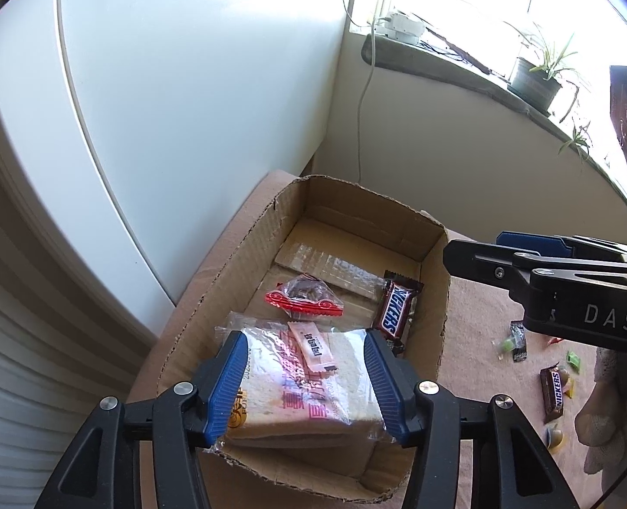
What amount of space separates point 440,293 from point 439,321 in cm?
3.0

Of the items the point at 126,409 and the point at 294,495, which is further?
the point at 294,495

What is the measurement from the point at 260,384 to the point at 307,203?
0.694ft

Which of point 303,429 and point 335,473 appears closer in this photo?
point 303,429

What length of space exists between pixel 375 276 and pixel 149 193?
0.221m

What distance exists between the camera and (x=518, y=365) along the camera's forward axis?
23.0cm

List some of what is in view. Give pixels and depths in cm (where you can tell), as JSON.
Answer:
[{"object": "plant pot", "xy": [533, 88]}, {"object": "small pink sachet", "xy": [313, 346], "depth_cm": 17.6}, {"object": "cardboard box", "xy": [207, 314], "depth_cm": 17.8}, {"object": "small Snickers", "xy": [553, 394]}, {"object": "red-edged clear packet", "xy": [305, 298]}, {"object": "wrapped bread slice", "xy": [298, 396], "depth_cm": 14.5}]

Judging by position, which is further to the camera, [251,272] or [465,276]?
[251,272]

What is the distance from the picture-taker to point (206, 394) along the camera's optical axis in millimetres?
71

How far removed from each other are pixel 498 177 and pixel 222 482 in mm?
831

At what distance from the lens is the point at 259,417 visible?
12.9 centimetres

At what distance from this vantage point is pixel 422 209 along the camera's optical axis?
2.461 feet

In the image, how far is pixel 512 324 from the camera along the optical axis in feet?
0.834

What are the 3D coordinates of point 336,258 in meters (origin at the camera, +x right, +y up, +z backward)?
(0.024, -0.004, -0.280)

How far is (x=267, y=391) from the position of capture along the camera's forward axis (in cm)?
14.2

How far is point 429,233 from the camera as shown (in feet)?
0.862

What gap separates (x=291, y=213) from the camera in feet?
0.936

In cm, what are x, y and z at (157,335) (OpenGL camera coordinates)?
(-13.8, -7.0, -19.9)
